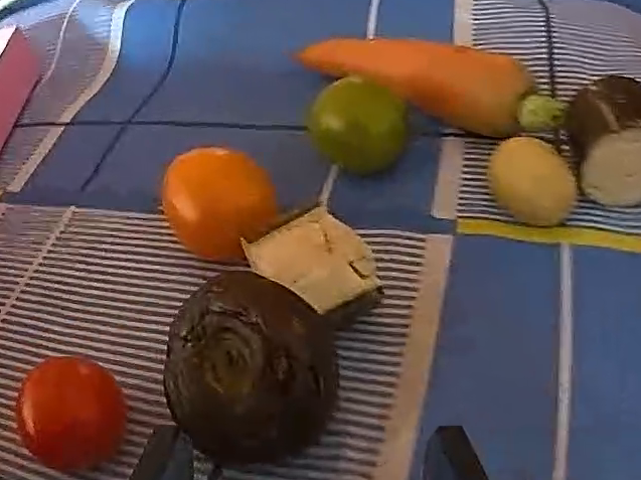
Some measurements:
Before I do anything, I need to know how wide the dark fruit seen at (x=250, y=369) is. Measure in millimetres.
The span of the dark fruit seen at (x=250, y=369) from edge to edge is 39 millimetres.

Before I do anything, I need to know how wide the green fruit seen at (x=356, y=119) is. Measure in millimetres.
The span of the green fruit seen at (x=356, y=119) from edge to edge is 34 millimetres.

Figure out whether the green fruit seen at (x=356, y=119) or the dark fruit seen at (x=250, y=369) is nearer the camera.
In this photo, of the dark fruit seen at (x=250, y=369) and the green fruit seen at (x=356, y=119), the one closer to the camera is the dark fruit.

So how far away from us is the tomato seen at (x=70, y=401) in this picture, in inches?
In this image, the depth of the tomato seen at (x=70, y=401) is roughly 5.5 inches.

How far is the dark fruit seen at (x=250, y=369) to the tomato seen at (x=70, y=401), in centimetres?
Taking depth into account, the dark fruit seen at (x=250, y=369) and the tomato seen at (x=70, y=401) are 4.6 centimetres apart.

